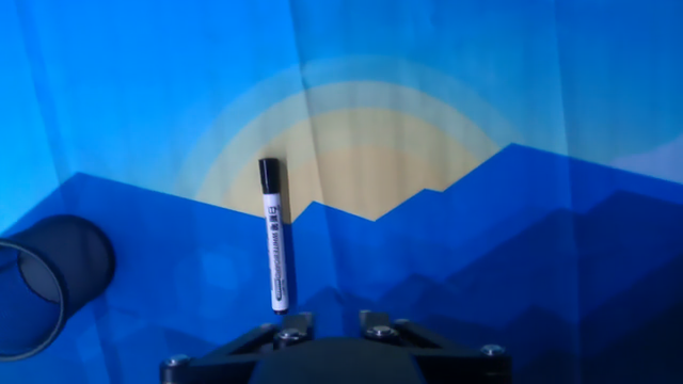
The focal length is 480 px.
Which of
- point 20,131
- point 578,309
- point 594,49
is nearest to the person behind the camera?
point 20,131

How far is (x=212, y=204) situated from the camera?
1.419 feet

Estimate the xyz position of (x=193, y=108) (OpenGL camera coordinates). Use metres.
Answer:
(-0.131, 0.069, -0.420)

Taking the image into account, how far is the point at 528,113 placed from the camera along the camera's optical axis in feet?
1.453

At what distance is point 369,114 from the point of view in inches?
17.01

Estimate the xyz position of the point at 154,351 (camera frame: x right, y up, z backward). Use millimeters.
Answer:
(-176, -151, -446)

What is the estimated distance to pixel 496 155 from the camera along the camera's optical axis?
1.463 feet

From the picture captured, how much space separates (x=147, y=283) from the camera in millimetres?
438

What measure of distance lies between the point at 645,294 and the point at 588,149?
0.519 feet

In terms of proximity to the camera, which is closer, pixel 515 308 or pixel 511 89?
pixel 511 89

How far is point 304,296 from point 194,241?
112 mm

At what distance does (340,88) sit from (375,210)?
0.378 ft

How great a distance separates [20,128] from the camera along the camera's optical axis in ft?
1.349

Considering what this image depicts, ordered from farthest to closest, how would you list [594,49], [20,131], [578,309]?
[578,309]
[594,49]
[20,131]

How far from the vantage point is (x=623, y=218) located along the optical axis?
46.4cm

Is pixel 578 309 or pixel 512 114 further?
pixel 578 309

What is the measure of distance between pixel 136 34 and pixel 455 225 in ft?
1.072

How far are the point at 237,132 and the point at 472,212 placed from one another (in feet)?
0.746

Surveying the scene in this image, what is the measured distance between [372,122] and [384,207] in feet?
0.259

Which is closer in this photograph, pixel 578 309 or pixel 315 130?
pixel 315 130

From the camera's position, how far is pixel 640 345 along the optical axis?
48.3 cm

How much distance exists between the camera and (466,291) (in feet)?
1.514

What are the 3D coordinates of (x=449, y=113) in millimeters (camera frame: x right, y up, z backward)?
(95, 67, -437)
